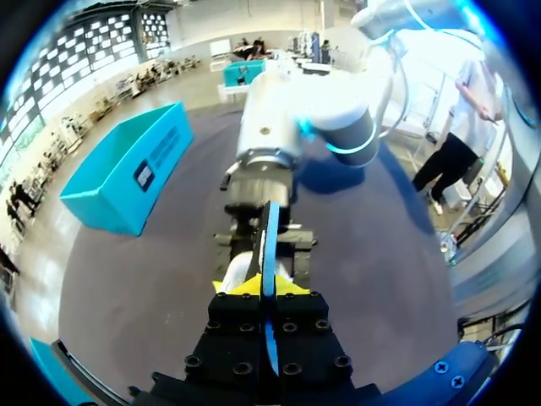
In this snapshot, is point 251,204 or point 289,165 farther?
point 289,165

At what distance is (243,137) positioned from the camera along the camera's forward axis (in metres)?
0.23

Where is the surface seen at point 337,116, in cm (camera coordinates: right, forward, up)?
(8.9, 19.9, 11.8)

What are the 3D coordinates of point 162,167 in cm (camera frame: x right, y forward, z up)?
(-26.2, 37.8, 9.9)

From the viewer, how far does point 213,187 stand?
37.4cm

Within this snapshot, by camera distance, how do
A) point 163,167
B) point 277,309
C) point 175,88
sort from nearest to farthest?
point 277,309
point 163,167
point 175,88

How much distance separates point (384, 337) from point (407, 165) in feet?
6.86

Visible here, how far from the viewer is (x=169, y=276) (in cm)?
25.5

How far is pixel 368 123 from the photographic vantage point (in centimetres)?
21.5

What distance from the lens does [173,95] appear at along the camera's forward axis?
148.76 inches

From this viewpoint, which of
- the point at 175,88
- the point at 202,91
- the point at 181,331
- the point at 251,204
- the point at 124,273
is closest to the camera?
the point at 251,204

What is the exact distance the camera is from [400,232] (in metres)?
0.28

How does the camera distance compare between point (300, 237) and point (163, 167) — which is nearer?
point (300, 237)

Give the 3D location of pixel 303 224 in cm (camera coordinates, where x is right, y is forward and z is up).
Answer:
(5.9, 30.6, -3.0)

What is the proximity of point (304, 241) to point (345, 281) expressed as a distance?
0.11 meters

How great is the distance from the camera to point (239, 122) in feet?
1.85

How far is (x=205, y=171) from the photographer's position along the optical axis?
41.0cm

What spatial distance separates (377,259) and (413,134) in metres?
3.09

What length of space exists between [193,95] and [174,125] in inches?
168.66

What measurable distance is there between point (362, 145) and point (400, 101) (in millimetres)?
3486

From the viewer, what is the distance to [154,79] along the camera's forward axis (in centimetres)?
523.7

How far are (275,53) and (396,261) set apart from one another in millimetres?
4137
